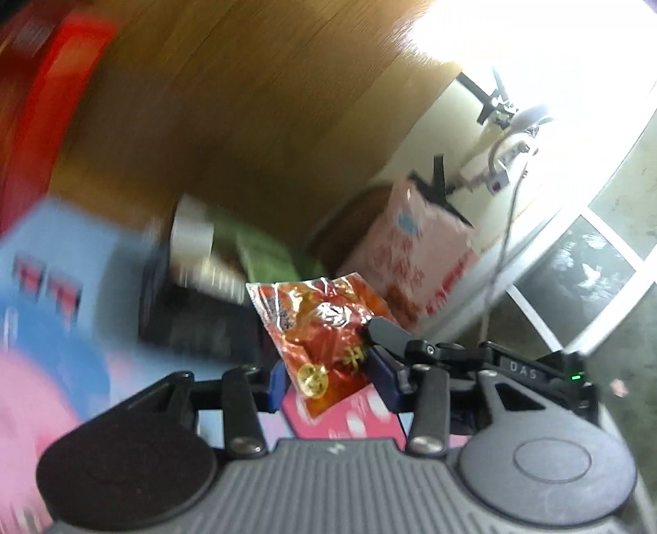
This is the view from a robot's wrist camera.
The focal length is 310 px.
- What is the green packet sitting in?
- The green packet is in a dark, open-topped box.
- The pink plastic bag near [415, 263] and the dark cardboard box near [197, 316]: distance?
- around 31.4 cm
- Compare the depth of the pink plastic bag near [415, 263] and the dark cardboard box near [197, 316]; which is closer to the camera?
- the dark cardboard box
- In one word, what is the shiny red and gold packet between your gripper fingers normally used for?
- Packaging
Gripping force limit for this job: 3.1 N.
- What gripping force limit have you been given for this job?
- 3.1 N
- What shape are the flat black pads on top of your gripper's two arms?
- Round, roughly oval
